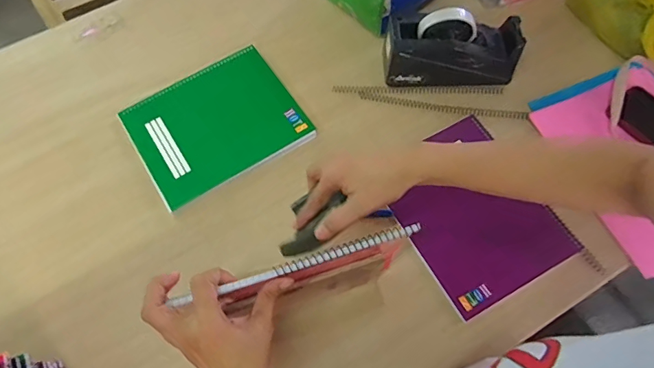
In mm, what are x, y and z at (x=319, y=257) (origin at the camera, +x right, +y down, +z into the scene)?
(-7, 67, 420)

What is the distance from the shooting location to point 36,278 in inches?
24.35

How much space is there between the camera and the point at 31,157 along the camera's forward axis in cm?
70.8

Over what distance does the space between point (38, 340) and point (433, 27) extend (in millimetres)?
708

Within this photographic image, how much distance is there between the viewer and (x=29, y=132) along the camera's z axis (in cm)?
73.0

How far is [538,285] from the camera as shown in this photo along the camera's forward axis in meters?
0.631

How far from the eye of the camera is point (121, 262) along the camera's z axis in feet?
2.084

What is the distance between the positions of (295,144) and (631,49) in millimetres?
595

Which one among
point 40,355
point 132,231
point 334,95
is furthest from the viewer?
point 334,95

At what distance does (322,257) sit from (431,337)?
26.7 centimetres

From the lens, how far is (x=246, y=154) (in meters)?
0.818

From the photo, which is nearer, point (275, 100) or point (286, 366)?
point (286, 366)

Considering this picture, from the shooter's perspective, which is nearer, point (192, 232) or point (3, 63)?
point (192, 232)

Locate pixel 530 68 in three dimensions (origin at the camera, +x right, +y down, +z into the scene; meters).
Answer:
(0.398, -0.227, 0.903)

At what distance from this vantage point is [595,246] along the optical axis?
66.1cm

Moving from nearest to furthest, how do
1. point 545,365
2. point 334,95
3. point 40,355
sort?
point 545,365 < point 40,355 < point 334,95

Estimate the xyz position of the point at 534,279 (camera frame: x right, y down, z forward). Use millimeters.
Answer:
(285, 131, 641)

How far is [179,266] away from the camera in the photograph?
637 mm

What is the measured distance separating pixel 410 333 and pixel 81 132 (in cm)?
59.8

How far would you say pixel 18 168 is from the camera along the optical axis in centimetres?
70.1

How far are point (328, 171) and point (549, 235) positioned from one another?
390 millimetres

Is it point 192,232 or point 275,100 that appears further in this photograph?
point 275,100

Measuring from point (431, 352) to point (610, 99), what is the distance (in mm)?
517
